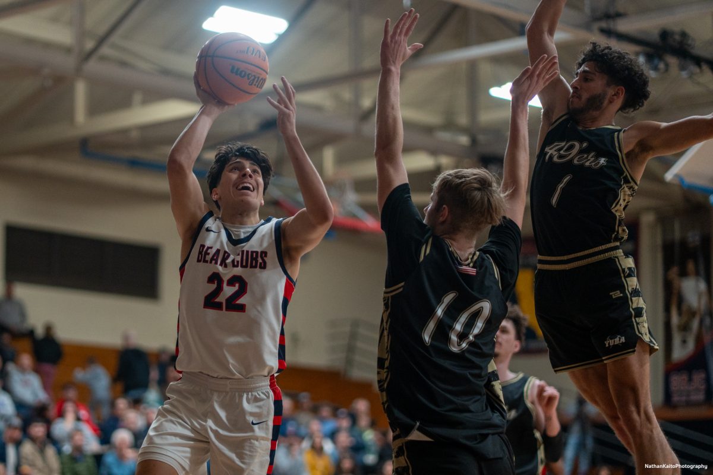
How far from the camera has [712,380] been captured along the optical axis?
20891mm

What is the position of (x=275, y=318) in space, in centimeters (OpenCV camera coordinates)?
(-44, 44, 516)

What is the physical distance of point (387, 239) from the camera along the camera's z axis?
167 inches

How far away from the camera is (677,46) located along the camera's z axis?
14.2m

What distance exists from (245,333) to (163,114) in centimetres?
1462

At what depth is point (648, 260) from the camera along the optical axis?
2322 cm

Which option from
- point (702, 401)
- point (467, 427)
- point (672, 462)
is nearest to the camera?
point (467, 427)

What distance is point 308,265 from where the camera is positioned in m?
26.2

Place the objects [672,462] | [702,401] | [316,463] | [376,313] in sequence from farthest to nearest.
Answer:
[376,313]
[702,401]
[316,463]
[672,462]

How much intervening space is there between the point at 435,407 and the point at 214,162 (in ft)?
7.84

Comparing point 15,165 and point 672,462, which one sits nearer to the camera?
point 672,462

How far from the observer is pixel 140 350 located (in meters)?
19.3

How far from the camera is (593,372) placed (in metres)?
5.23

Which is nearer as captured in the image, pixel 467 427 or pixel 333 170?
pixel 467 427

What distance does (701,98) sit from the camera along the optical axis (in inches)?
753

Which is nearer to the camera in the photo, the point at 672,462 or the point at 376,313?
the point at 672,462

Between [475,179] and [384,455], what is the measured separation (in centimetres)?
1456

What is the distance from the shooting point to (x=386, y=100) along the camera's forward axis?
4.38 meters

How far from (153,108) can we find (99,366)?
18.3 ft

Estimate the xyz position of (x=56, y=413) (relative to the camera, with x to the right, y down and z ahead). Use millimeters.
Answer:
(-4830, 2839, 15250)

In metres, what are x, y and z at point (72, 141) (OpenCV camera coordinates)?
(-5.95, -2.02, 19.84)

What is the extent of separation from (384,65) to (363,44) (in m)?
15.0

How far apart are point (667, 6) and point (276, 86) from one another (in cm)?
1320
